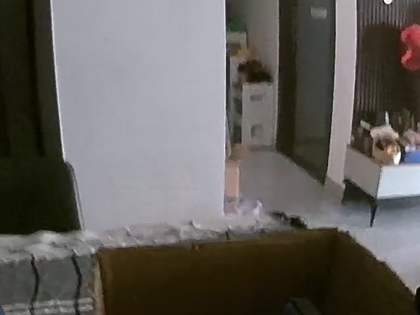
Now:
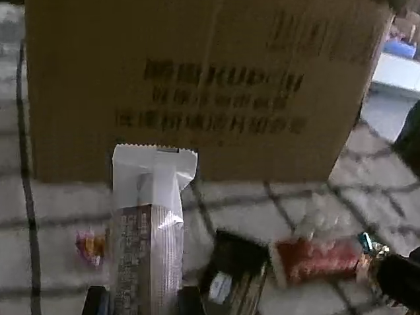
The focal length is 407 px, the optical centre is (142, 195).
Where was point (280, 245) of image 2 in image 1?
out of view
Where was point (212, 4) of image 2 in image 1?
out of view
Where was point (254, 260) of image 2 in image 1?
out of view
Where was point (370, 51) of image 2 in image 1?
out of view
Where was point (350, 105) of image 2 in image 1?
out of view
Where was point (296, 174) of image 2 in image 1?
out of view
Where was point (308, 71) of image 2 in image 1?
out of view
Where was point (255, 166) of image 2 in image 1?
out of view
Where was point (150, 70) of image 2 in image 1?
out of view
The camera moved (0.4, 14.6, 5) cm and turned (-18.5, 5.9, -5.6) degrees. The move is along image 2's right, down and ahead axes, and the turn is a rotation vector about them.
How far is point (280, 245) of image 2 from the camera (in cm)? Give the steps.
Match in image 1: out of view, so can't triangulate
Depth ≈ 24.1 cm
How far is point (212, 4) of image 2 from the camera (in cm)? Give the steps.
Match in image 1: out of view, so can't triangulate
Depth ≈ 20.0 cm
